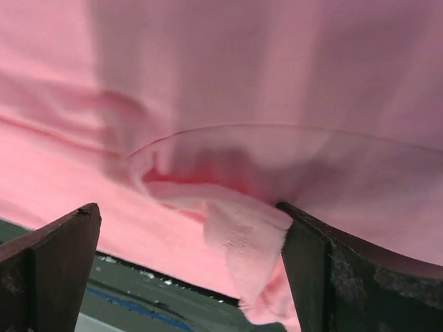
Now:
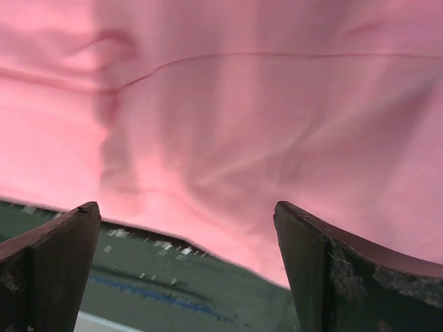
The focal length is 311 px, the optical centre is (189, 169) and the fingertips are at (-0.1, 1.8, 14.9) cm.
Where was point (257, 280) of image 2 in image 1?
[230, 313]
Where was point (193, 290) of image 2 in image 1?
[173, 310]
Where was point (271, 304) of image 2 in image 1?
[240, 331]
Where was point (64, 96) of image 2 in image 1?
[64, 148]
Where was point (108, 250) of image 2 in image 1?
[99, 270]
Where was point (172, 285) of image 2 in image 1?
[155, 303]
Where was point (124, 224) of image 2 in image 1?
[112, 255]
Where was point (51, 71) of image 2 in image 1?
[54, 126]
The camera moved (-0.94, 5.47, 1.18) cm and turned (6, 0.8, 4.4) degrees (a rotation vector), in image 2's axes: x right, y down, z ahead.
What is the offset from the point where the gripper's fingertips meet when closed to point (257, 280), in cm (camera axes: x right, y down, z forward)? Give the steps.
Match in image 1: (230, 313)
Lens distortion: small
Without the rotation = (230, 313) rotated by (-6, -0.8, -4.4) degrees = (241, 351)
Shift in y = 351 − 280 = 71 px
Pixels from centre = 351 − 169 = 182 px
Depth = (focal length × move down − pixels from centre × move ahead) / shift = (311 × 5.47 − 182 × 1.18) / 71 = (1701.17 − 214.76) / 71 = 1486.41 / 71 = 20.9 cm
Right of the camera = (x − centre x) × depth / focal length = (257 − 189) × 20.9 / 311 = 4.6 cm
Down from the camera = (y − centre y) × depth / focal length = (280 − 169) × 20.9 / 311 = 7.5 cm
Offset = (right, down, depth) − fingertips = (4.6, 7.5, 20.9) − (-0.1, 1.8, 14.9) = (4.7, 5.7, 6.0) cm
Would the fingertips close on that exact spot? no
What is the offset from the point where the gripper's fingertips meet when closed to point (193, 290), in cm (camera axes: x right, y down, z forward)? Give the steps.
Match in image 1: (173, 310)
Lens distortion: small
Without the rotation = (173, 310) rotated by (-6, -0.8, -4.4) degrees = (180, 353)
Shift in y = 353 − 290 = 63 px
Pixels from centre = 353 − 169 = 184 px
Depth = (focal length × move down − pixels from centre × move ahead) / shift = (311 × 5.47 − 184 × 1.18) / 63 = (1701.17 − 217.12) / 63 = 1484.05 / 63 = 23.6 cm
Right of the camera = (x − centre x) × depth / focal length = (193 − 189) × 23.6 / 311 = 0.3 cm
Down from the camera = (y − centre y) × depth / focal length = (290 − 169) × 23.6 / 311 = 9.2 cm
Offset = (right, down, depth) − fingertips = (0.3, 9.2, 23.6) − (-0.1, 1.8, 14.9) = (0.4, 7.4, 8.7) cm
Would the fingertips close on that exact spot? no
